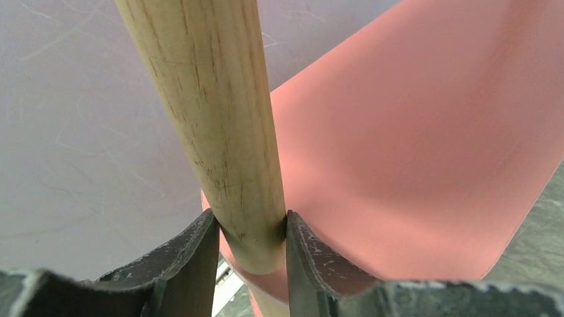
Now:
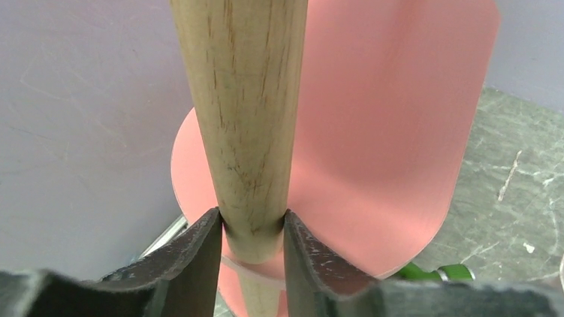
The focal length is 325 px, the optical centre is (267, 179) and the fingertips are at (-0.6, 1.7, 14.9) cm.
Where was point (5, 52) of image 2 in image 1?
[41, 114]
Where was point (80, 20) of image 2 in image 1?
[116, 76]
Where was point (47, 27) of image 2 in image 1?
[82, 86]
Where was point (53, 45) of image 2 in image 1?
[88, 103]
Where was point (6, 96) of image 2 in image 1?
[42, 157]
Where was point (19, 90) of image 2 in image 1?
[54, 150]
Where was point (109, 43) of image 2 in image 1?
[145, 95]
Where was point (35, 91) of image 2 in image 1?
[70, 149]
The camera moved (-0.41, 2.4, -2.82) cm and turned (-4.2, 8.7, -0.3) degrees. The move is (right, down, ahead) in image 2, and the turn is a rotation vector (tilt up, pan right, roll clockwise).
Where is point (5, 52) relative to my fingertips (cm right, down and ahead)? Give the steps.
Match in image 1: (41, 114)
Lens distortion: small
Corrected for the turn = (41, 114) rotated by (4.2, -8.7, 0.3) degrees = (-47, 77)
Disparity in x = -47 − 5 = -52 px
Pixels from centre = -47 − 267 = -314 px
Depth = (focal length × move right − pixels from centre × move ahead) / disparity = (325 × (-0.41) − (-314) × (-2.82)) / (-52) = (-133.25 − 885.48) / (-52) = -1018.73 / (-52) = 19.6 cm
Right of the camera ≈ -16.0 cm
Down from the camera ≈ -7.8 cm
From the fingertips = (right, down, depth) − fingertips = (-16.0, -7.8, 19.6) − (-0.6, 1.7, 14.9) = (-15.4, -9.5, 4.7) cm
Between the fingers? no
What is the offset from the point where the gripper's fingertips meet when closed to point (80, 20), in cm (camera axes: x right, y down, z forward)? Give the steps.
Match in image 1: (116, 76)
Lens distortion: small
Corrected for the turn = (116, 76) rotated by (4.2, -8.7, 0.3) degrees = (46, 37)
Disparity in x = 46 − 80 = -34 px
Pixels from centre = 46 − 267 = -221 px
Depth = (focal length × move right − pixels from centre × move ahead) / disparity = (325 × (-0.41) − (-221) × (-2.82)) / (-34) = (-133.25 − 623.22) / (-34) = -756.47 / (-34) = 22.2 cm
Right of the camera ≈ -12.9 cm
Down from the camera ≈ -11.0 cm
From the fingertips = (right, down, depth) − fingertips = (-12.9, -11.0, 22.2) − (-0.6, 1.7, 14.9) = (-12.3, -12.7, 7.3) cm
Between the fingers? no
